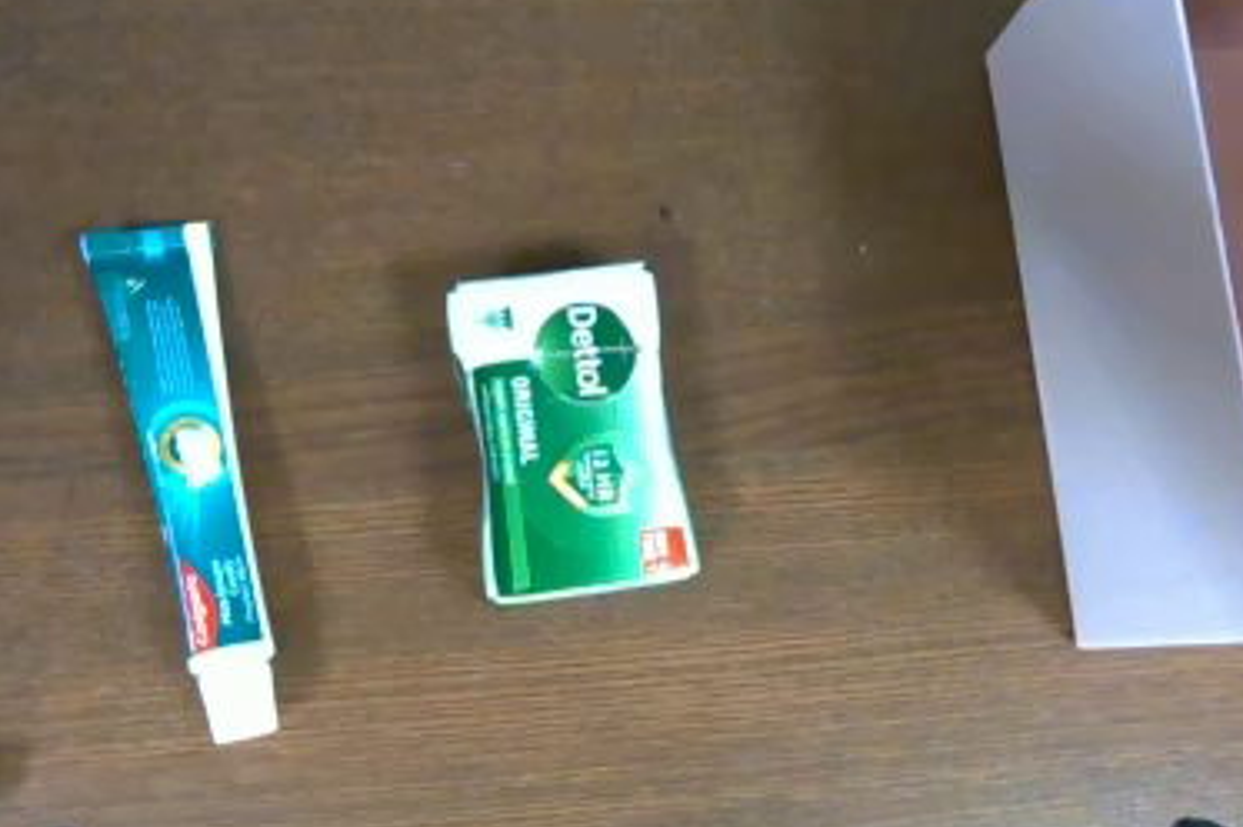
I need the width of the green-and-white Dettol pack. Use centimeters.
4.9
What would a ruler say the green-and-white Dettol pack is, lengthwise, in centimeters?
8.5
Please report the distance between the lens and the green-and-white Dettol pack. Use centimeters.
28.6
